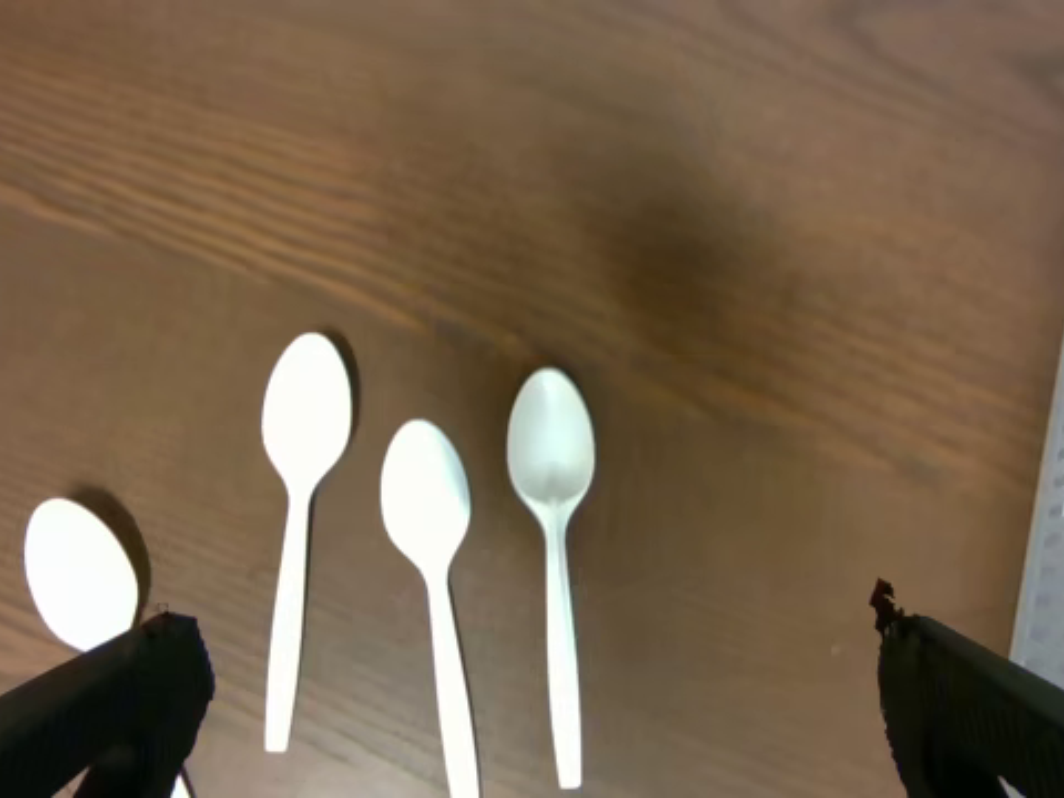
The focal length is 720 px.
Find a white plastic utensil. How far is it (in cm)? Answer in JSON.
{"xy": [83, 586], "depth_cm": 28.5}
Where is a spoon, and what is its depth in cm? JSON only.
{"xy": [553, 431], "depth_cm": 30.9}
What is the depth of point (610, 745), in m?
0.29
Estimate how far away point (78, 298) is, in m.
0.33
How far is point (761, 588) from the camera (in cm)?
30.7
